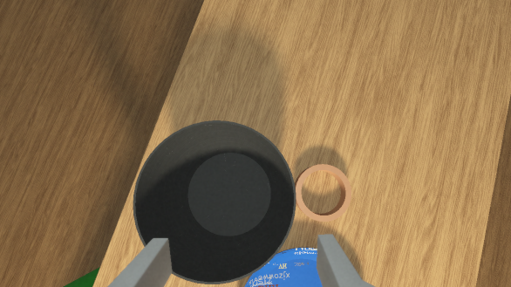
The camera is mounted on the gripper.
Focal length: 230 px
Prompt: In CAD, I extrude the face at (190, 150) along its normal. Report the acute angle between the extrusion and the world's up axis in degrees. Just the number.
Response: 79

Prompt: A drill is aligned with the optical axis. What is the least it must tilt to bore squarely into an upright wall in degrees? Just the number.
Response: 80

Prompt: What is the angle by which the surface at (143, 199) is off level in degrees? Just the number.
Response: 88

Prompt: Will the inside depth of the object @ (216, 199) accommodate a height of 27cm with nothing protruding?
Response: no

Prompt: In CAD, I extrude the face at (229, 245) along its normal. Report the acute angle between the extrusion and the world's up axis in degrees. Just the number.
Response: 73

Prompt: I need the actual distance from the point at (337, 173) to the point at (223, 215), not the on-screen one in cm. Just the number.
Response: 21

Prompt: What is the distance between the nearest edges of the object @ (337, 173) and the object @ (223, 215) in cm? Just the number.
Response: 3

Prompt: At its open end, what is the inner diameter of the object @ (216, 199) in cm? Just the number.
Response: 19

